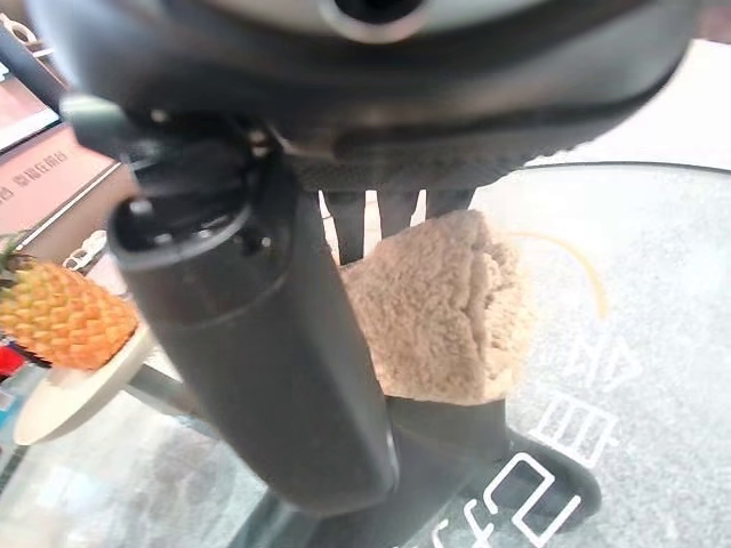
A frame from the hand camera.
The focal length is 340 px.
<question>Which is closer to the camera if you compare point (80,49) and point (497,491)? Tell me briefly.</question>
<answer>Point (80,49), it seems.</answer>
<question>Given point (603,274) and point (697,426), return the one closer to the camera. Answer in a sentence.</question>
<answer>Point (697,426) is in front.</answer>
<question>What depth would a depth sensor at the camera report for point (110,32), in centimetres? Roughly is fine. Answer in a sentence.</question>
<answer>The depth is 4 cm.</answer>
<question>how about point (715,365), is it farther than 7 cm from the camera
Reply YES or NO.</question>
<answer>YES</answer>
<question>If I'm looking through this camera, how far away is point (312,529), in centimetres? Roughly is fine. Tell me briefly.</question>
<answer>14 cm from the camera.</answer>
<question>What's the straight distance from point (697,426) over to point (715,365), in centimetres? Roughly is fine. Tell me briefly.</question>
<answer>About 2 cm, straight-line.</answer>
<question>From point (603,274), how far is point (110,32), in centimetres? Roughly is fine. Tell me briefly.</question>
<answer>About 19 cm apart.</answer>
